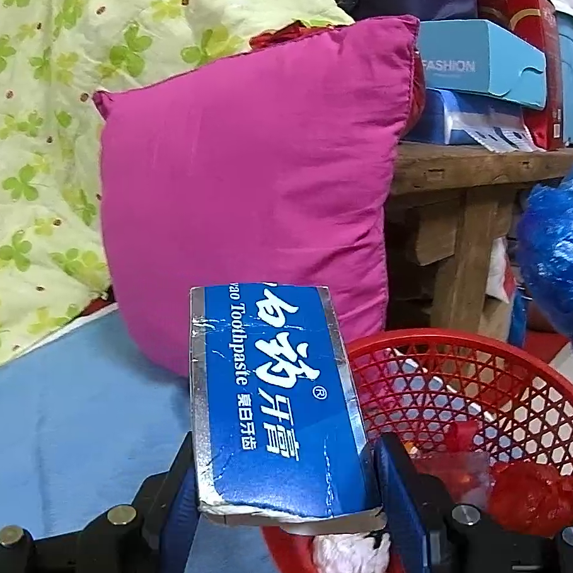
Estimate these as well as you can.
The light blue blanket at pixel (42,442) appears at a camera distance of 41.3 centimeters.
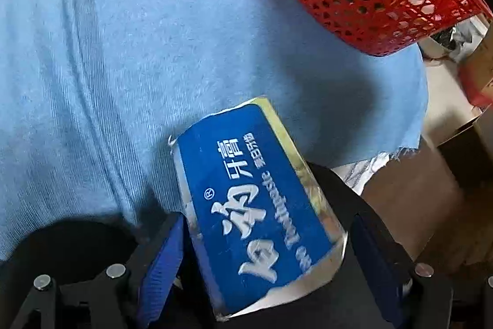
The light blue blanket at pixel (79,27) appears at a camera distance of 13.4 centimeters.
